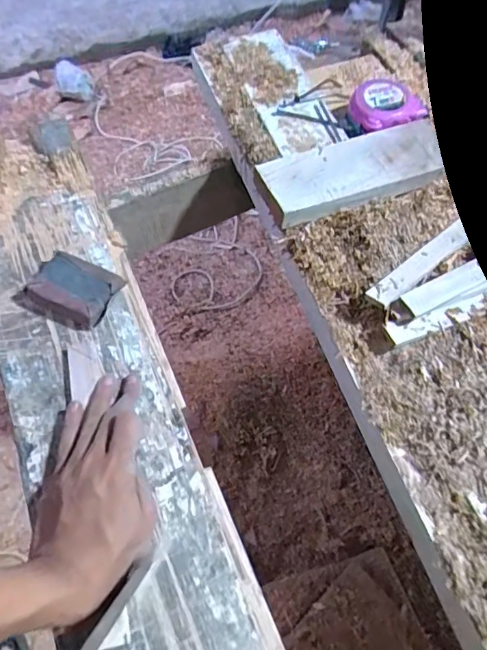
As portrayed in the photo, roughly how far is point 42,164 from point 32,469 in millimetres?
339

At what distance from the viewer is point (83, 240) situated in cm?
48.6

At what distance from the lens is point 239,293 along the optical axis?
1.13m

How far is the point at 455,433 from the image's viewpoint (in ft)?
1.26

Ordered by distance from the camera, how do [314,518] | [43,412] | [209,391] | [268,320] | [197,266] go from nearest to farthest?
[43,412] → [314,518] → [209,391] → [268,320] → [197,266]

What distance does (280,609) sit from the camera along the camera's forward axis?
2.150 ft

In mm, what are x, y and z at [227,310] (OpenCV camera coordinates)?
(-37, -32, 1086)

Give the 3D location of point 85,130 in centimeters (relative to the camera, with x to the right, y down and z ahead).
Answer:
(-51.6, -63.4, 154.1)

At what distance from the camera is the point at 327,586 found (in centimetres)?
66.2

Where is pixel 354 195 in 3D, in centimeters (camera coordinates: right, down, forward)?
(11.6, -13.5, 49.4)

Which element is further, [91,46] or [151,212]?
[91,46]

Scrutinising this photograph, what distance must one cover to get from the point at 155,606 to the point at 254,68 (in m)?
0.62

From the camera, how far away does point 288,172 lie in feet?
1.64

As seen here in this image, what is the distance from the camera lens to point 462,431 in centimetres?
38.6

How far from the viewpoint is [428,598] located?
669 mm

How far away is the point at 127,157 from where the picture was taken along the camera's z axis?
143.9cm

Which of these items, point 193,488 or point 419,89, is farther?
point 419,89

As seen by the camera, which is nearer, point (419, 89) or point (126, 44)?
point (419, 89)

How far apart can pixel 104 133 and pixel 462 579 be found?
155.1 centimetres

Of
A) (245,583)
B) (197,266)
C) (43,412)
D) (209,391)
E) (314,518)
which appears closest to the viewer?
(245,583)

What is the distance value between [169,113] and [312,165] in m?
1.24

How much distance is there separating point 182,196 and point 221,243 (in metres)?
0.59

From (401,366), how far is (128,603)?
0.918ft
